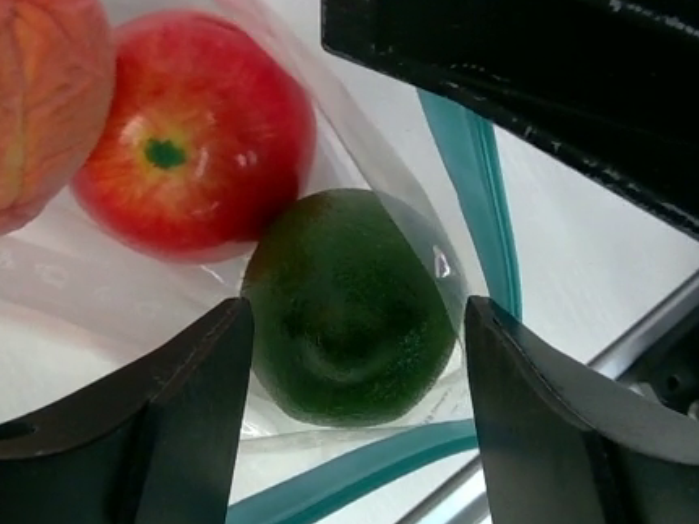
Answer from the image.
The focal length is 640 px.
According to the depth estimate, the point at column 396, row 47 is 10.2 centimeters from the camera.
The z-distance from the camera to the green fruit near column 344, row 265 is 15.3 centimeters.
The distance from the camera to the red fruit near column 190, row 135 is 17.1 centimeters.
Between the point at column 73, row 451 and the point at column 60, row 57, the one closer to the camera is the point at column 73, row 451.
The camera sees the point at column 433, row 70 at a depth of 10.1 centimeters.
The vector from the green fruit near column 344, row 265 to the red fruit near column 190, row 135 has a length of 5.7 centimeters.
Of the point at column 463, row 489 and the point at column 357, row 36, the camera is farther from the point at column 463, row 489.
